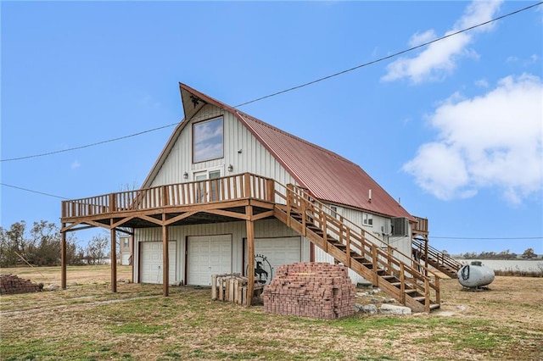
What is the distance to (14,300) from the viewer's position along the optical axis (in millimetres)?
15016

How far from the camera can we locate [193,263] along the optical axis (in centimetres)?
1961

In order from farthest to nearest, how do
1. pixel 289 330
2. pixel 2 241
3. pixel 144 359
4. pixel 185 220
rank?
pixel 2 241, pixel 185 220, pixel 289 330, pixel 144 359

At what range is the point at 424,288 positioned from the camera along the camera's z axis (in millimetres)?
11398

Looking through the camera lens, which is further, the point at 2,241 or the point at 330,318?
the point at 2,241

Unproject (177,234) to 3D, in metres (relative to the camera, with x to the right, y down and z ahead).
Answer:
(-4.31, 2.48, 20.30)

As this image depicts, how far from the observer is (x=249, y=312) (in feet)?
37.8

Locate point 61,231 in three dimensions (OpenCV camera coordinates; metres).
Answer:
(-9.11, 2.23, 19.17)

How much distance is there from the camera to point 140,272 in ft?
71.1

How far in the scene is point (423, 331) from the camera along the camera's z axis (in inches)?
343

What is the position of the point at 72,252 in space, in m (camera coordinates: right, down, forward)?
(-21.48, 7.74, 47.69)

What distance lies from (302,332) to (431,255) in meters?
21.5

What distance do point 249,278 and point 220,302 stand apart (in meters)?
1.47

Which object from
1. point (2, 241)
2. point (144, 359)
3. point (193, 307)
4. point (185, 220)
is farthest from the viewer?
point (2, 241)

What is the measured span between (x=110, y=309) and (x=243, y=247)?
6628mm

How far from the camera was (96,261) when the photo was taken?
5178 cm

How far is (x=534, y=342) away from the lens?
25.5 ft

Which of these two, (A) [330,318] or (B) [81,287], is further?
(B) [81,287]

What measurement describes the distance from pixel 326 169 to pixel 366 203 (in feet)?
8.03

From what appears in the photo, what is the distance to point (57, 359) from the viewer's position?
6.84m

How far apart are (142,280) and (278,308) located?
40.6 feet

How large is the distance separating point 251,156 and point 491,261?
35031 mm
